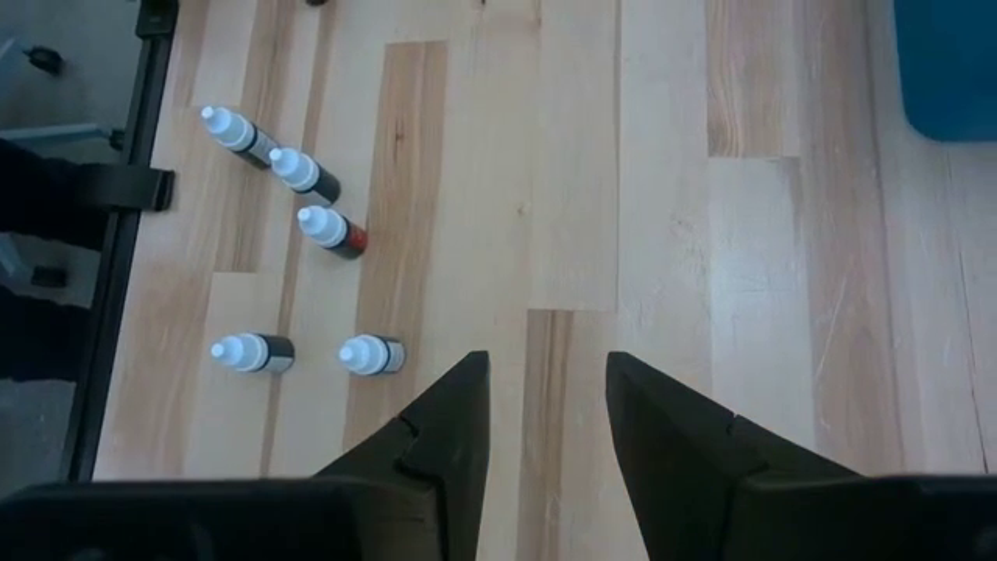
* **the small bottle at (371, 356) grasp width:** 1.7 centimeters
